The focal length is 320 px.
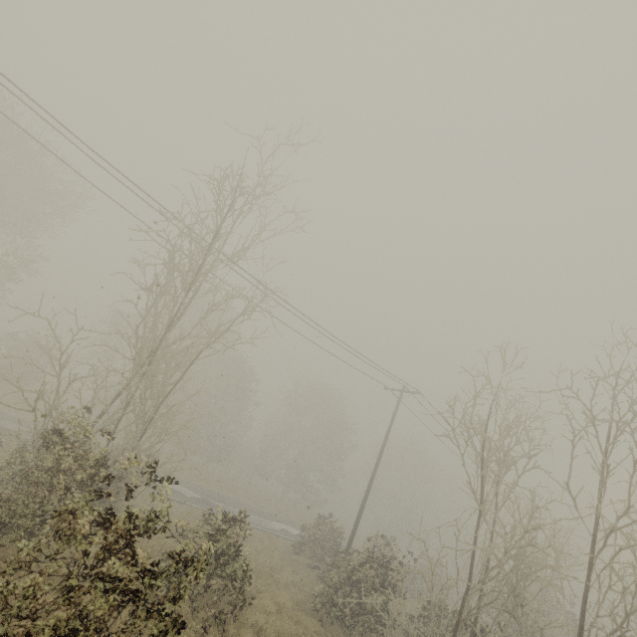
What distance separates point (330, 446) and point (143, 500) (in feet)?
94.4

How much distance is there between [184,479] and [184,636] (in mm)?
21073

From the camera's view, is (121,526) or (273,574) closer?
(121,526)

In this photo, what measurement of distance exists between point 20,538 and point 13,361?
26.5 meters

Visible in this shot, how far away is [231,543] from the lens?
31.5 ft

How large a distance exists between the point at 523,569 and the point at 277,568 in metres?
12.0

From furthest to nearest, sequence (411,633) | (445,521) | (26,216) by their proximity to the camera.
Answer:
(445,521) → (26,216) → (411,633)

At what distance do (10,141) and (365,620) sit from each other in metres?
34.2

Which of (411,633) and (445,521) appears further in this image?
(445,521)

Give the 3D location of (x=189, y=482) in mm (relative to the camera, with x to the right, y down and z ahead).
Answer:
(-10566, 13422, 26109)

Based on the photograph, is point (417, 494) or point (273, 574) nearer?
point (273, 574)

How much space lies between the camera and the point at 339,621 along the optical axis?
41.7 feet

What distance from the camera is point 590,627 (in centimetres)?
694

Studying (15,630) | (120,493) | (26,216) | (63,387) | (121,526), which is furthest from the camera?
(63,387)

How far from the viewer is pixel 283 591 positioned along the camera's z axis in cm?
1291

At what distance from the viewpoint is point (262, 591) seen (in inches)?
520

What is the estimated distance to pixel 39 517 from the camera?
26.0 feet

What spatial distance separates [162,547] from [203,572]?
10867 mm

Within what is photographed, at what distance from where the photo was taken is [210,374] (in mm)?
34250
